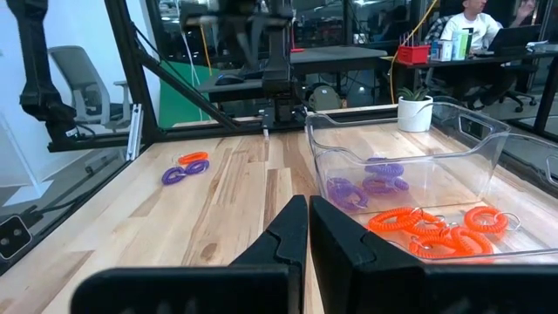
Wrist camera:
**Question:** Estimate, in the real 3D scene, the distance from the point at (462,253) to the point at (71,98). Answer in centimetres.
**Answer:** 329.4 centimetres.

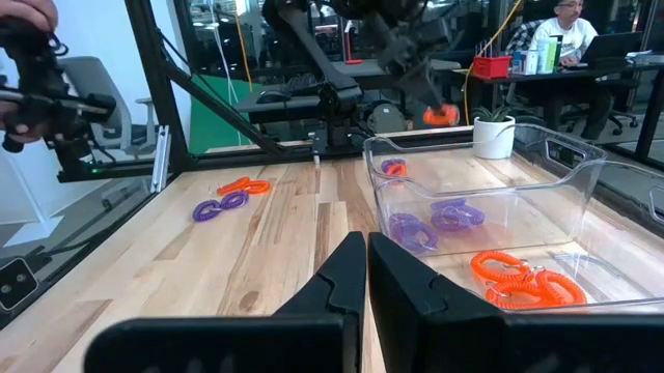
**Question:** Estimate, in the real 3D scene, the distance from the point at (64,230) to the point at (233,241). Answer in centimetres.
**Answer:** 254.7 centimetres.

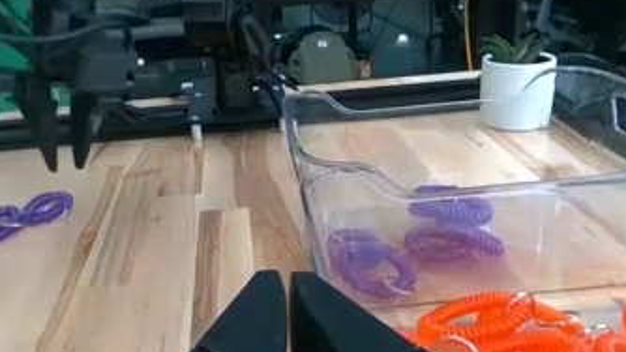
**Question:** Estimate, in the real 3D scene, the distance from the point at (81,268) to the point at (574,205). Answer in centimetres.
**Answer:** 34.3 centimetres.

